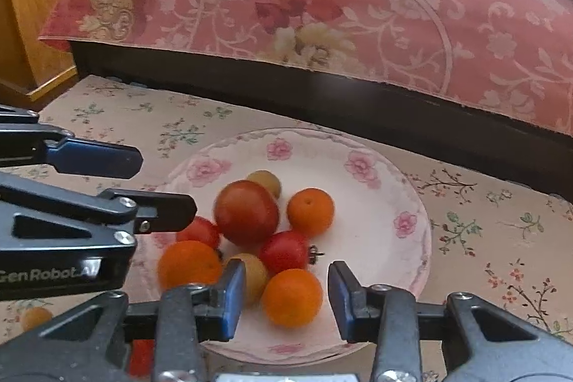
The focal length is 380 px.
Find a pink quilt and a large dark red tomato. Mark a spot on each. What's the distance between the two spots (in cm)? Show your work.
Pink quilt: at (459, 31), depth ≈ 25.6 cm
Large dark red tomato: at (245, 210), depth ≈ 22.6 cm
Gap in the image plane ≈ 21.1 cm
Depth gap = 25.6 - 22.6 = 3.0 cm
Distance = √(gap in the image plane² + depth gap²) = √(21.1² + 3.0²) = 21.3 cm
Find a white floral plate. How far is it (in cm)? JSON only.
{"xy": [378, 231], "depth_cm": 24.7}
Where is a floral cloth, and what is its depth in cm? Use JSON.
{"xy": [512, 245], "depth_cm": 24.1}
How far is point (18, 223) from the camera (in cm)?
9.0
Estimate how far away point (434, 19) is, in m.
0.261
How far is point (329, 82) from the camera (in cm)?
32.2
